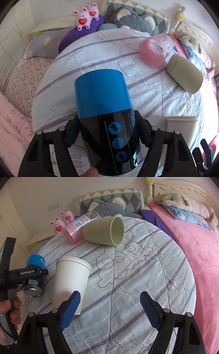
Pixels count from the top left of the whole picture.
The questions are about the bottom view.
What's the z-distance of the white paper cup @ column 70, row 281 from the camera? Along the camera's viewing axis, the white paper cup @ column 70, row 281 is 135 millimeters out.
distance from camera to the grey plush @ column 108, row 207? From the viewpoint of this photo, the grey plush @ column 108, row 207 is 716 millimeters away.
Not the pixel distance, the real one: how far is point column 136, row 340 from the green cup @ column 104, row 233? The segment joining point column 136, row 340 and the green cup @ column 104, row 233 has a length of 226 millimeters.
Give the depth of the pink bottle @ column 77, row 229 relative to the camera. The camera's distance to the pink bottle @ column 77, row 229 comes out to 255 millimeters.
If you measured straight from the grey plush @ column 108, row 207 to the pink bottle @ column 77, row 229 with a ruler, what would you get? From the grey plush @ column 108, row 207 to the pink bottle @ column 77, row 229 it is 640 millimeters.
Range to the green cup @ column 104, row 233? The green cup @ column 104, row 233 is at a depth of 200 millimeters.
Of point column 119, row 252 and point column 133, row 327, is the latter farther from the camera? no
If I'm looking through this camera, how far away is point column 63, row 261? Point column 63, row 261 lies at roughly 143 millimeters from the camera.
